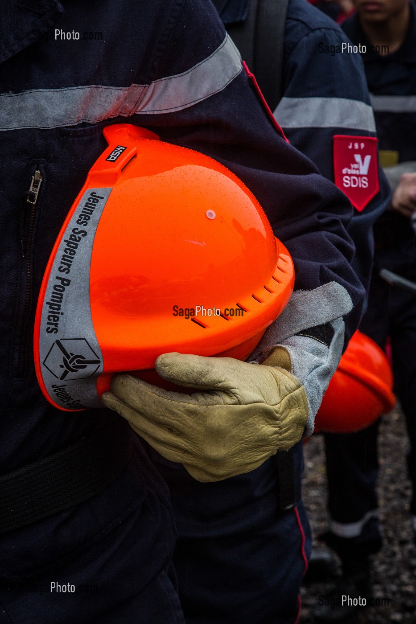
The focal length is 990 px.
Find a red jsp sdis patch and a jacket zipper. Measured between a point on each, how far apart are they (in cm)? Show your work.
Red jsp sdis patch: at (356, 168), depth ≈ 120.2 cm
Jacket zipper: at (27, 256), depth ≈ 83.7 cm
Offset across the image ≈ 35.6 cm
Depth offset = 120.2 − 83.7 = 36.5 cm
Straight-line distance = √(offset across the image² + depth offset²) = √(35.6² + 36.5²) = 51.0 cm
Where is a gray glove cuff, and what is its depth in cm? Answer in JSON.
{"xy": [307, 347], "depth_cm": 91.3}
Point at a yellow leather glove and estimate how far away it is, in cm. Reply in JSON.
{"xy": [213, 413], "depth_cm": 80.6}
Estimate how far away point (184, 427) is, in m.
0.81
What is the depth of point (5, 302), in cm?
83.7
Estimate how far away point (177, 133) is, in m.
0.94
